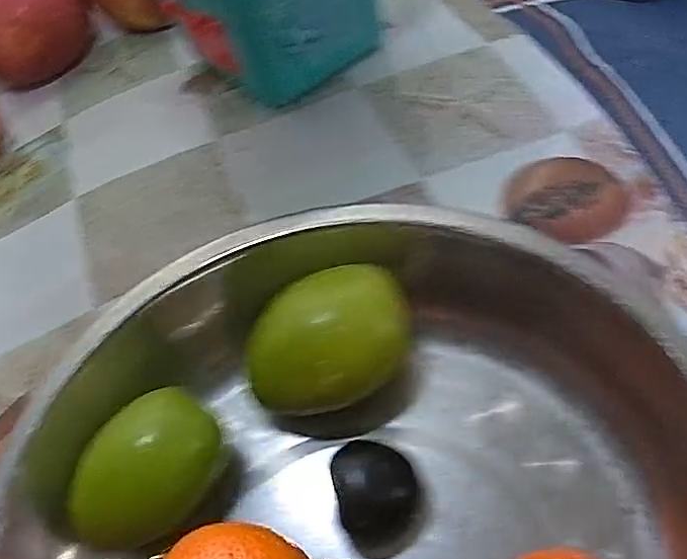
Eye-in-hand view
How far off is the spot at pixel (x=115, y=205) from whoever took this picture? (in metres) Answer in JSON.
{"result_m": 0.247}
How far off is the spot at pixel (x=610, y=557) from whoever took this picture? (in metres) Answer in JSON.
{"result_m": 0.157}
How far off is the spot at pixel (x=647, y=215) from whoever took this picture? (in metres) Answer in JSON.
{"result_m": 0.214}
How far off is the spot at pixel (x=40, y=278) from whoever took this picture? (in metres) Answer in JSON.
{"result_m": 0.234}
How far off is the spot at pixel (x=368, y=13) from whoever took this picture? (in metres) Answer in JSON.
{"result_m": 0.255}
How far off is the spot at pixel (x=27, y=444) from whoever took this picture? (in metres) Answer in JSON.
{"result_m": 0.165}
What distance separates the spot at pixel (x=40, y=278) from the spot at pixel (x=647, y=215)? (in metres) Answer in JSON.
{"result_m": 0.239}
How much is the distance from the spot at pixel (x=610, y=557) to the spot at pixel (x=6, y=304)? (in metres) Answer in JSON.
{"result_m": 0.241}
